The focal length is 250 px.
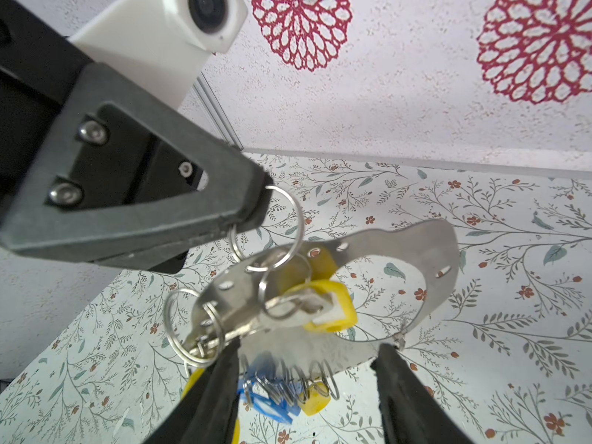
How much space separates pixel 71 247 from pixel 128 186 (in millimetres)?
28

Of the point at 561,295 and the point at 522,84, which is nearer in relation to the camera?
the point at 561,295

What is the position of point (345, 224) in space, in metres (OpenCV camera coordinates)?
(0.088, 0.004, 0.431)

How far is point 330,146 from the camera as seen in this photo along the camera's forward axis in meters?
0.611

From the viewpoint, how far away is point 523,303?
26.0 centimetres

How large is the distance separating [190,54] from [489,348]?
349 millimetres

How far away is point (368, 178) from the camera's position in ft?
1.583

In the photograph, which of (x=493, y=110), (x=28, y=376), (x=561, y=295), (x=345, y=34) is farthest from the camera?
(x=28, y=376)

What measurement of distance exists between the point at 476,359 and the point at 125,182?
1.075 ft

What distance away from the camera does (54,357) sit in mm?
506

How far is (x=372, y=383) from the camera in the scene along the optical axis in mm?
273

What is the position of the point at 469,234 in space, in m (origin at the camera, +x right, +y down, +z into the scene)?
(0.241, 0.016, 0.332)

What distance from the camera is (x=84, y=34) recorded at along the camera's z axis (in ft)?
0.349

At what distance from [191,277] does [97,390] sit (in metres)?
0.202

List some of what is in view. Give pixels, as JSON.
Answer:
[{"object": "keys", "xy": [334, 309]}, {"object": "keyring", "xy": [300, 225]}, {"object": "blue key", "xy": [271, 403]}]

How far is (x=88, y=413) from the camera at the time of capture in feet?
1.293

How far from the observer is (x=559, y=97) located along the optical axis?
1.024 feet

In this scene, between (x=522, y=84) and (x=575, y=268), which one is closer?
(x=575, y=268)
